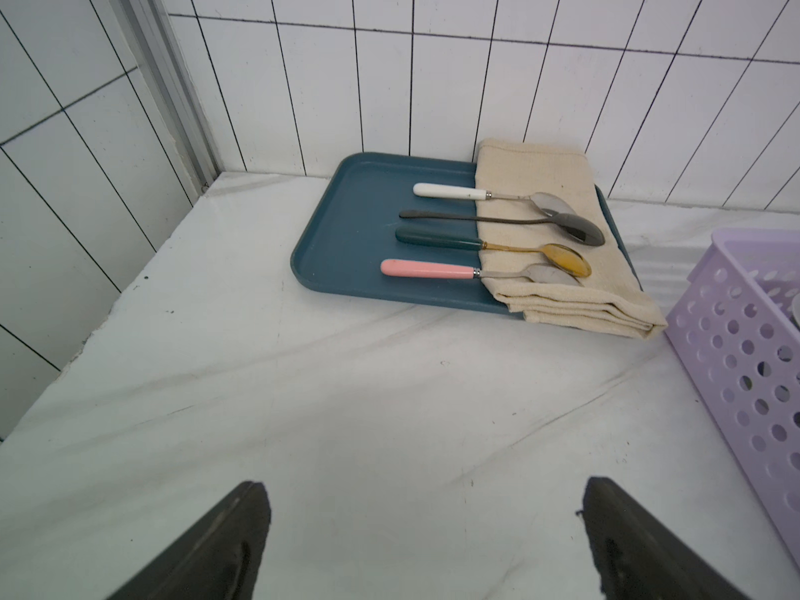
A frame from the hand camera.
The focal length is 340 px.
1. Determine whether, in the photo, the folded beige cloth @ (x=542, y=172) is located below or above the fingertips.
above
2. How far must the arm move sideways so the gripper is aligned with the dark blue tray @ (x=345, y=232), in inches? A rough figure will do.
3 in left
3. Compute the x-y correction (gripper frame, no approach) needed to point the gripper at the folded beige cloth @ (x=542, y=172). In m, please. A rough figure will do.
0.15 m right and 0.04 m up
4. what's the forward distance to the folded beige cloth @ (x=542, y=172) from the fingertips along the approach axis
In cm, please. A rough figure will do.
34 cm
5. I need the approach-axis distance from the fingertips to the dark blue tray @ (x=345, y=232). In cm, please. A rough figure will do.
26 cm
